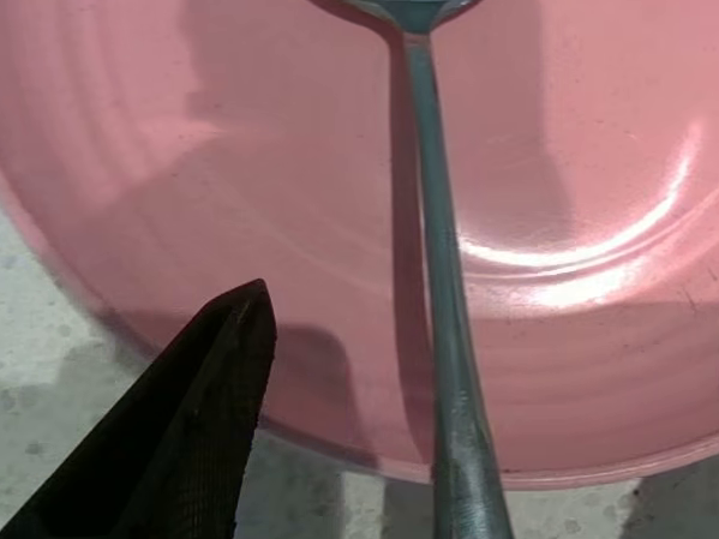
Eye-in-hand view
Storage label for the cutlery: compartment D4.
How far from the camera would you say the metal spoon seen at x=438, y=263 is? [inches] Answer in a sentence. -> The metal spoon seen at x=438, y=263 lies at roughly 5.4 in from the camera.
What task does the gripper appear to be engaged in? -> Handling a metal utensil on a plate
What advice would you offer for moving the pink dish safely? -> Keep it level and lift gently
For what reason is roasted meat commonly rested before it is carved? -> Resting the meat helps it retain its juices when it is carved.
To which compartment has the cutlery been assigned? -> The cutlery has been assigned to compartment D4.
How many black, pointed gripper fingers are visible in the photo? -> There is one black, pointed gripper finger visible.
